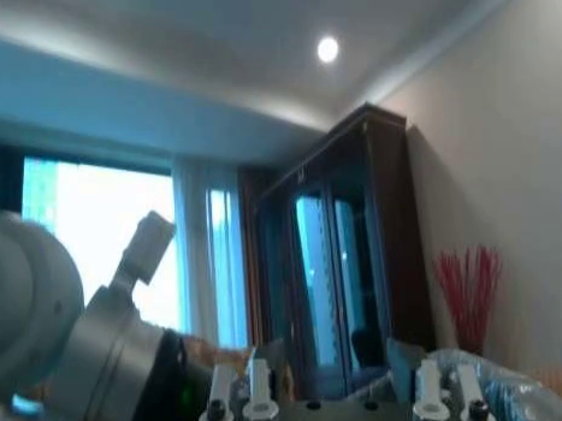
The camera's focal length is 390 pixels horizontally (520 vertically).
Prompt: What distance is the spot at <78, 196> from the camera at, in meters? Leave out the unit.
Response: 3.576

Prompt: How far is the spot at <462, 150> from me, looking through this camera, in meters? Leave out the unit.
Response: 2.425

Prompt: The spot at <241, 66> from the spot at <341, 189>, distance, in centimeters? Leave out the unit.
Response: 102.3

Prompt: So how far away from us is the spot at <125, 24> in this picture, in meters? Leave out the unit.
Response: 2.646

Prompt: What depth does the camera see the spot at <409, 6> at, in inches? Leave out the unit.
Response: 100.2

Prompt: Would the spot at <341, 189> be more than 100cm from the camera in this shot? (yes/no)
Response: yes

